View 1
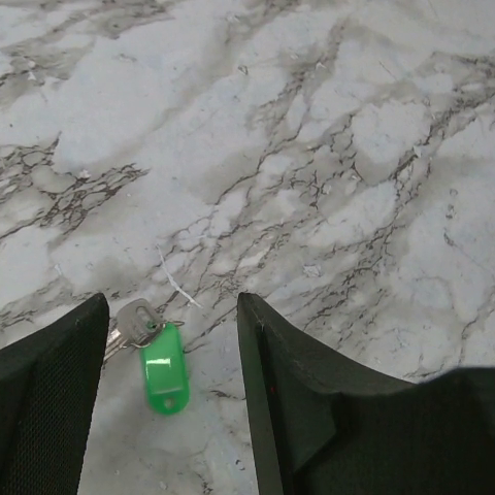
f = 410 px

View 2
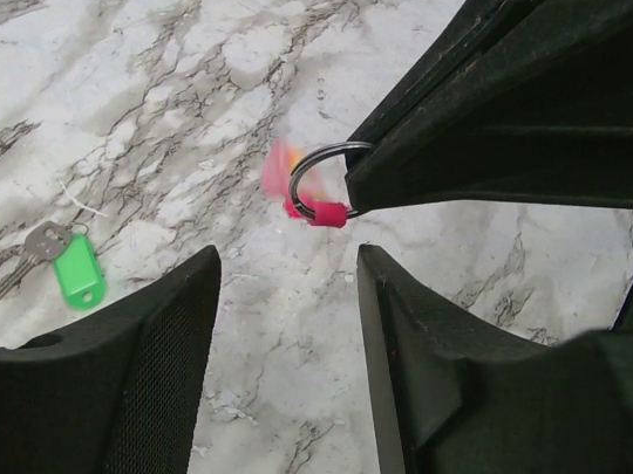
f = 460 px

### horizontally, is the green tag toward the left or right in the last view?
left

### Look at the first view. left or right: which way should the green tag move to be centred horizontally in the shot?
right

